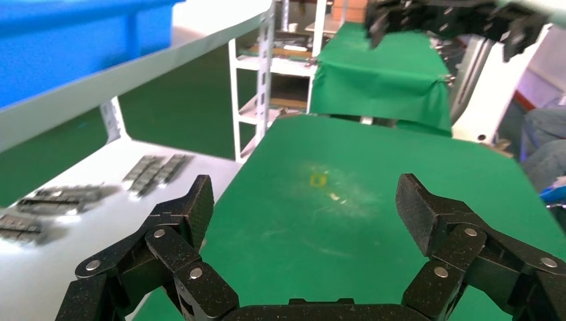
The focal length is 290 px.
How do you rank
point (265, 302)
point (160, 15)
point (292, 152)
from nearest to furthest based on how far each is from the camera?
point (160, 15) < point (265, 302) < point (292, 152)

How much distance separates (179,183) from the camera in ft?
2.299

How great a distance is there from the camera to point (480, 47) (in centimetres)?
151.7

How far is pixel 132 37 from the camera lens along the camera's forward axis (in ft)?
0.818

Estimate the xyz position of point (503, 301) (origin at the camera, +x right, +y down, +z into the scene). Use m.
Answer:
(0.076, 0.048, 0.100)

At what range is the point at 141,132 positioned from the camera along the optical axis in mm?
2162

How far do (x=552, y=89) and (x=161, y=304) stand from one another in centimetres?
361.8

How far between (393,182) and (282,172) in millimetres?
224

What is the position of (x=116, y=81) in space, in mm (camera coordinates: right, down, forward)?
(-147, -73, 254)

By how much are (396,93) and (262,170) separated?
956mm

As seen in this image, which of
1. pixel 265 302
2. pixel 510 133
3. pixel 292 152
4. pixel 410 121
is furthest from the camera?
pixel 510 133

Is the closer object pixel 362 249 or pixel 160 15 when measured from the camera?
pixel 160 15

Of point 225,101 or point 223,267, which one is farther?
point 225,101

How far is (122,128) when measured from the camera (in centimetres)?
84.6

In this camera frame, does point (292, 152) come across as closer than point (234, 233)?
No

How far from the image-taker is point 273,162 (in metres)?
0.613

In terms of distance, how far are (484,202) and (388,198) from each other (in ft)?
0.628

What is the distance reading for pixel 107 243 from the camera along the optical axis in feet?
1.787

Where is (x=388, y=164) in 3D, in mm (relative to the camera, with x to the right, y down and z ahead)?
(229, 0, 634)

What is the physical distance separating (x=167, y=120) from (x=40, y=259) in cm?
193.7

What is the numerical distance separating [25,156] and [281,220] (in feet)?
7.043

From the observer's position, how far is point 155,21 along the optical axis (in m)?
0.278

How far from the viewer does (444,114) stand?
1213 millimetres
